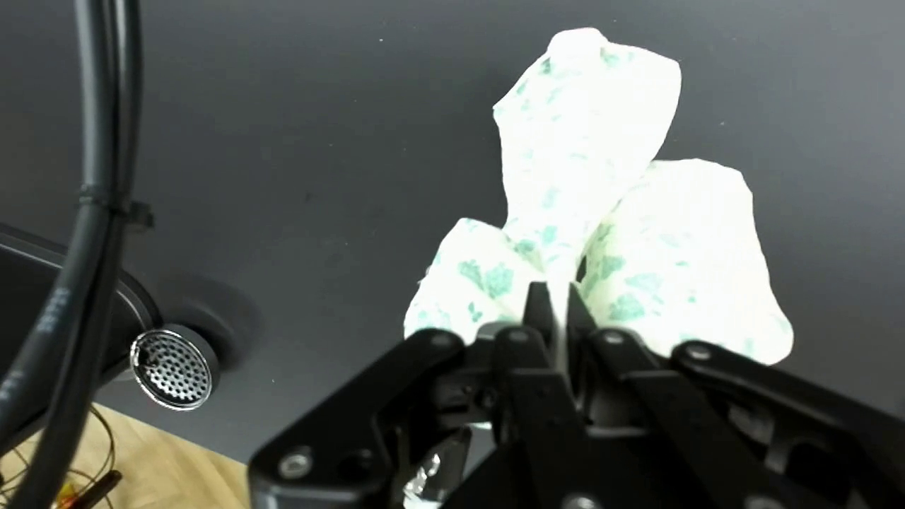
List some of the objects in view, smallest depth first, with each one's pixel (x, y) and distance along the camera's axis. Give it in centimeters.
- silver perforated shaker: [172, 364]; 51.4 cm
- black tray: [30, 264]; 52.3 cm

